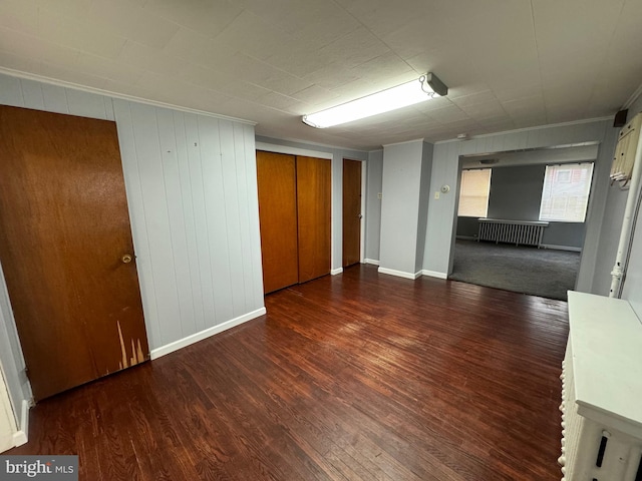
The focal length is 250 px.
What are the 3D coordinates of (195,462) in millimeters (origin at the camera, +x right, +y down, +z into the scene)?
(-713, 1258, 1422)

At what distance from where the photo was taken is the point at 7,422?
1481 millimetres

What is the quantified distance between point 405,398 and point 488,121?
121 inches

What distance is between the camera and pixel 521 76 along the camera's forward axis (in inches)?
69.1

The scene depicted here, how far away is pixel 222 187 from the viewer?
264cm

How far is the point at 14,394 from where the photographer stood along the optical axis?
1580 millimetres

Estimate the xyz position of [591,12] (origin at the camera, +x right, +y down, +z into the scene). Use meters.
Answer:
(1.21, -1.02, 1.12)

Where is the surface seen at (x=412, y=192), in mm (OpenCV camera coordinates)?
(1543, -801, 4223)

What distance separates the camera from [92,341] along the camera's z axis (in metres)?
2.02

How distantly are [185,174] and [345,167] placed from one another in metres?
3.03

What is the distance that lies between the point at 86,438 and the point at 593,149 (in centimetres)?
899

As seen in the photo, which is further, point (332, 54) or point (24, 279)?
point (24, 279)

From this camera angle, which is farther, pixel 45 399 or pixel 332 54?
pixel 45 399

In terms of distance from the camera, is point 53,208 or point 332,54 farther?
point 53,208

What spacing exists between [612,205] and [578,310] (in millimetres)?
1929

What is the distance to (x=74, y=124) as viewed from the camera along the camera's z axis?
1801 millimetres

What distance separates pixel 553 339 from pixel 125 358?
410 cm

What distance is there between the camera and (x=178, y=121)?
7.48 feet

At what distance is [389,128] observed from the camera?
10.3 ft

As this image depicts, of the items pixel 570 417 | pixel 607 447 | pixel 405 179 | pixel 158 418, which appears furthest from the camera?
pixel 405 179

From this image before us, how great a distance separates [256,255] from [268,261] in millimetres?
702

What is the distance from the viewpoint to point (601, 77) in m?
1.78

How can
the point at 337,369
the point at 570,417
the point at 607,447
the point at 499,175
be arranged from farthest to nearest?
the point at 499,175 → the point at 337,369 → the point at 570,417 → the point at 607,447
